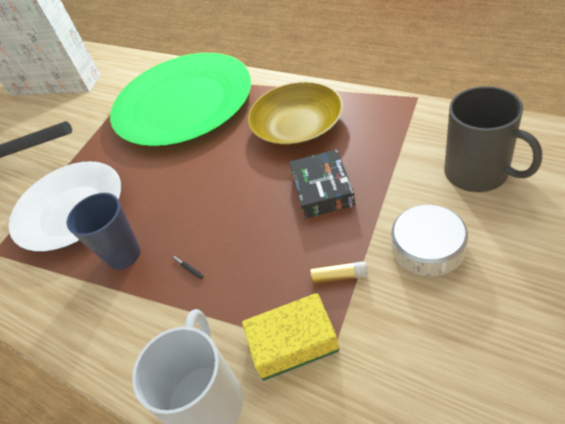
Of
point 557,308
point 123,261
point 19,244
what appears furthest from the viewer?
point 19,244

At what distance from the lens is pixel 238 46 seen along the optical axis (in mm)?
2686

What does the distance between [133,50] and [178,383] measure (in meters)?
0.765

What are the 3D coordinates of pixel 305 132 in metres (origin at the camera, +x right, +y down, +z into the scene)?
(0.035, -0.123, 0.771)

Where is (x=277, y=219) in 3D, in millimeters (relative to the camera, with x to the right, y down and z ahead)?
(-7, 10, 673)

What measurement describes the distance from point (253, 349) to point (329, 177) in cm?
26.0

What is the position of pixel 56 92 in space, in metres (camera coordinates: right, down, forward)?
(-0.457, -0.242, 0.996)

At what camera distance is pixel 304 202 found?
647 mm

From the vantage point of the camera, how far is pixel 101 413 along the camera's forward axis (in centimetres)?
147.7

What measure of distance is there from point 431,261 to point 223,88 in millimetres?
513

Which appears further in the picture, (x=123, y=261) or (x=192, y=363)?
(x=123, y=261)

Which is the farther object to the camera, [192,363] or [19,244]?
[19,244]

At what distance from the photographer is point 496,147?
58.3 centimetres

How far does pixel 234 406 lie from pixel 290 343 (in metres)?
0.084

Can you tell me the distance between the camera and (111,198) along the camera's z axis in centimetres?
63.5

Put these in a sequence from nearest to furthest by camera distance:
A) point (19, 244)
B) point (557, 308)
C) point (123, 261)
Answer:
point (557, 308) < point (123, 261) < point (19, 244)

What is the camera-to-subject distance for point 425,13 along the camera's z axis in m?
2.548

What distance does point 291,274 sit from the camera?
61.2 centimetres

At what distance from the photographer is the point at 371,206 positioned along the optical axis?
658mm

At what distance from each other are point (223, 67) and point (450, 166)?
0.475 meters

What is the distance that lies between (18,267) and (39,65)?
1.463 ft

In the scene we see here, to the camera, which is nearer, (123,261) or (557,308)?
(557,308)

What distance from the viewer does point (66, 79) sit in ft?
3.159
